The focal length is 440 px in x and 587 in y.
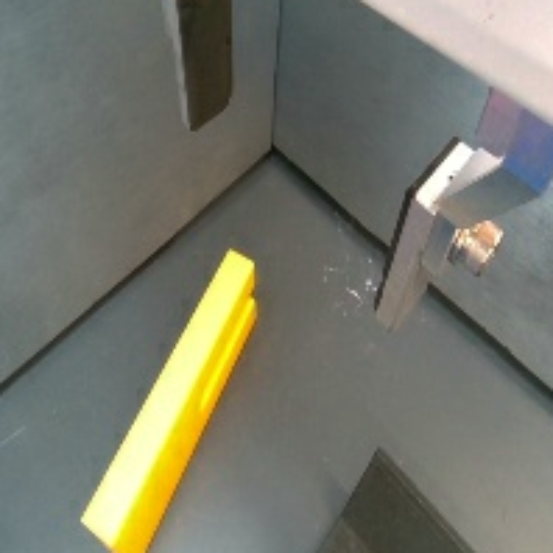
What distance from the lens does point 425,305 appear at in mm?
341

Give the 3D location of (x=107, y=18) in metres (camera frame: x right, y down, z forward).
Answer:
(-0.127, -0.146, 0.324)

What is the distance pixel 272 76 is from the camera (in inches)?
15.99

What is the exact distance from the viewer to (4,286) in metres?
0.294

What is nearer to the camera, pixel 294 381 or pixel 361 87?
pixel 294 381

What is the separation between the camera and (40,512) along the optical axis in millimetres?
265

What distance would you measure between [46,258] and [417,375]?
27.3cm

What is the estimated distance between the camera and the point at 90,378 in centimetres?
30.8

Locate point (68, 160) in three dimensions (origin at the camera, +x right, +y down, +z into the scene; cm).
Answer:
(-15.2, -6.3, 31.3)

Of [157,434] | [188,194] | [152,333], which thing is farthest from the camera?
[188,194]

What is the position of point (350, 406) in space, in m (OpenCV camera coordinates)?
(0.051, 0.067, 0.303)

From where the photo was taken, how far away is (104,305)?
0.335 m

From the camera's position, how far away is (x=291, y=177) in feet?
1.326

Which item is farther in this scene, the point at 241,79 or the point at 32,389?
the point at 241,79

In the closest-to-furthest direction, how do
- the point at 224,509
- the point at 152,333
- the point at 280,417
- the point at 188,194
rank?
the point at 224,509 < the point at 280,417 < the point at 152,333 < the point at 188,194

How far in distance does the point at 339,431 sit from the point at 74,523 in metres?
0.174

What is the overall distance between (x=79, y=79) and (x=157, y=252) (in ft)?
0.373

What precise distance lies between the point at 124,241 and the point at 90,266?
1.14 inches

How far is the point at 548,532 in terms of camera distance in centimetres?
26.8

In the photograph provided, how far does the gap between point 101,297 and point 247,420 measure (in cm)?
13.8

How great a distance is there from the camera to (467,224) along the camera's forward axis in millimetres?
103

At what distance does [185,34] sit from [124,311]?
0.222m

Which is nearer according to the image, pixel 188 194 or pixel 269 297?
pixel 269 297
